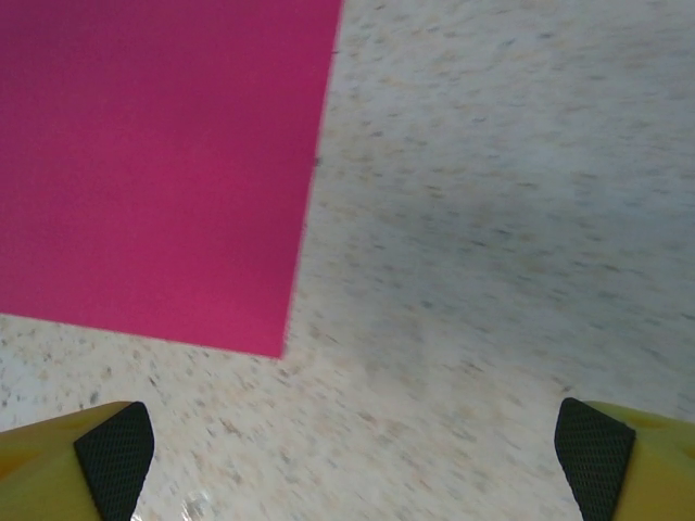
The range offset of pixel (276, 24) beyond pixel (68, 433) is 13 cm.
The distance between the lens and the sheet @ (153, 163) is 20 cm.
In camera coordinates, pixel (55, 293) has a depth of 19 cm.
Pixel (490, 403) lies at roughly 17 cm from the camera.
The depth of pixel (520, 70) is 19 cm.
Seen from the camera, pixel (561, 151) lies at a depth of 18 cm.
